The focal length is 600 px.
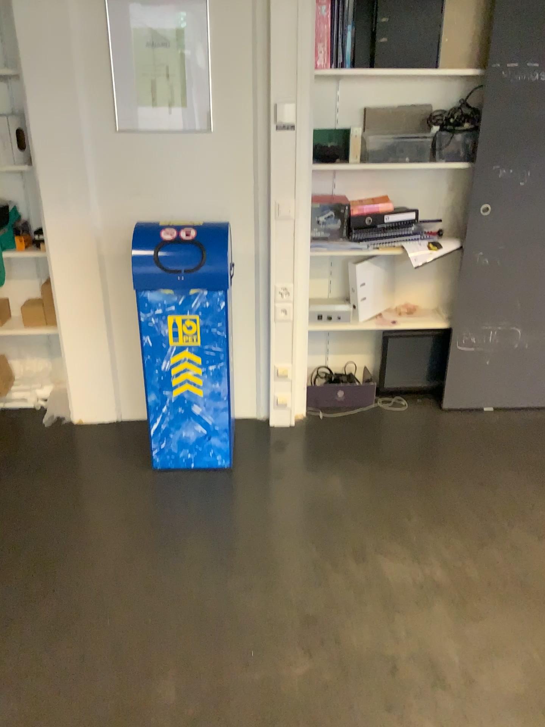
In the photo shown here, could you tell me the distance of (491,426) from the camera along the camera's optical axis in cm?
311

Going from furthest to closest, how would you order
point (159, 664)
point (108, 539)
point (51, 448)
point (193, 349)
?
point (51, 448), point (193, 349), point (108, 539), point (159, 664)

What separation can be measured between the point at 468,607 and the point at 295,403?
1350 mm

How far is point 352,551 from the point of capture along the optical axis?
2.24m

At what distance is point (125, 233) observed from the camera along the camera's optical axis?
2.78 metres

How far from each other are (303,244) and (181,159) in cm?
66

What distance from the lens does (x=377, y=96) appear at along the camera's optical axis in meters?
2.92

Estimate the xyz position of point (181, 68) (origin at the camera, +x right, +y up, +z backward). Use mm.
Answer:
(-374, 1197, -2516)

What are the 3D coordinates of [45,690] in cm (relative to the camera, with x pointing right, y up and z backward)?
(-64, -94, -170)

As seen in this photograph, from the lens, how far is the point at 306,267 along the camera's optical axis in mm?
3242

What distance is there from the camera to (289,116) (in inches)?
99.5

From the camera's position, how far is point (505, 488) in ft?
8.54

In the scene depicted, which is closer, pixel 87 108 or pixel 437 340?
pixel 87 108

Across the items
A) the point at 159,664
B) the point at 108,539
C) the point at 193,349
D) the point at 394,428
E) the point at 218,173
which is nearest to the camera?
the point at 159,664

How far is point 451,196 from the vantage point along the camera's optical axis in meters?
3.09

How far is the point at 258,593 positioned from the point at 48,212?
186cm

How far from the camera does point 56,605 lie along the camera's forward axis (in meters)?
2.00

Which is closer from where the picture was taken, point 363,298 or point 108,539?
point 108,539

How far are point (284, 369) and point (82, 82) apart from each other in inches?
61.0

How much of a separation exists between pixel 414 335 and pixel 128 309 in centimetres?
153

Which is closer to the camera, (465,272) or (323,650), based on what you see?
(323,650)

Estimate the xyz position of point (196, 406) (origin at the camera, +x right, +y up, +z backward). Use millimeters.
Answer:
(-323, -217, -2588)

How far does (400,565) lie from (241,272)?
149cm
